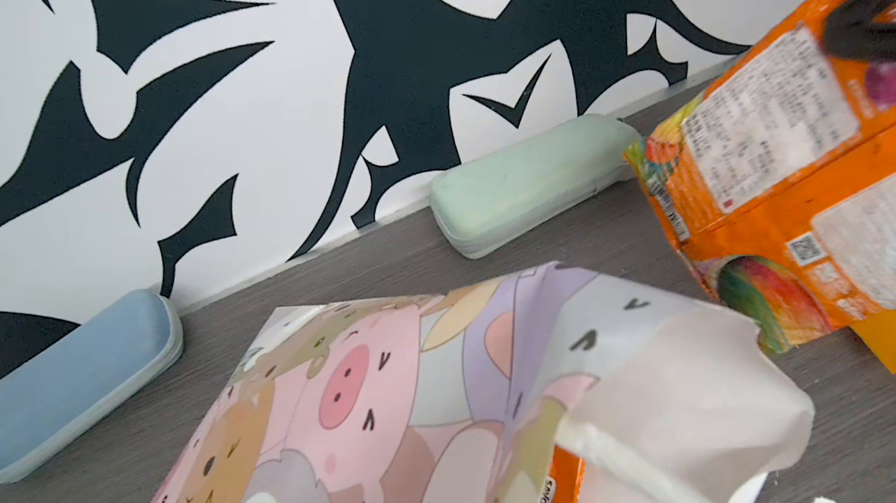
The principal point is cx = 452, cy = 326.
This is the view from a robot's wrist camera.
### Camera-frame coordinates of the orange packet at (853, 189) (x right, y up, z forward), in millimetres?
[149, 44, 201]

